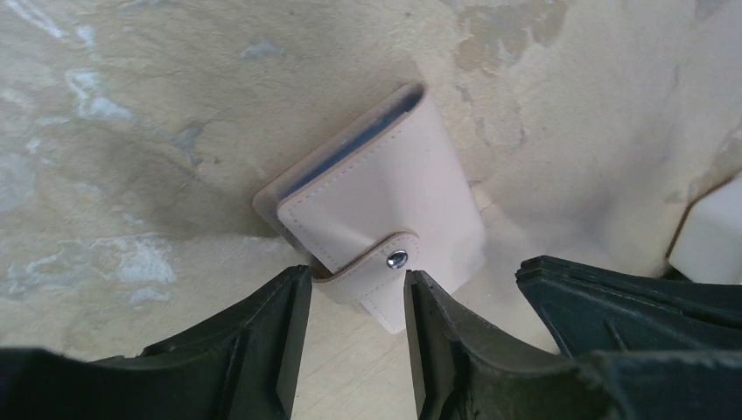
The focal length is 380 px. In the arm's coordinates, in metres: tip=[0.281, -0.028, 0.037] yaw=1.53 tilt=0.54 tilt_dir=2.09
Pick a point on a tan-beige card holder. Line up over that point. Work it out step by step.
Tan-beige card holder: pixel (369, 206)
Where the gripper would land: (347, 260)
Error right in the image ≈ 0.009 m
Error up in the image ≈ 0.024 m
Image right, in the arm's axes = (cos(yaw), sin(yaw)) = (cos(1.53), sin(1.53)) = (0.041, 0.999)
Image up, in the arm's axes = (-sin(yaw), cos(yaw)) = (-0.999, 0.041)
Move = error right · image right + error up · image up = 0.009 · (0.041, 0.999) + 0.024 · (-0.999, 0.041) = (-0.024, 0.010) m
Target = tip + move = (0.281, -0.028) + (-0.024, 0.010) = (0.257, -0.018) m
Length of the move = √((-0.024)² + 0.010²) = 0.026 m
Lined up before the move (within 0.02 m)? 0.026 ≥ 0.02, so no
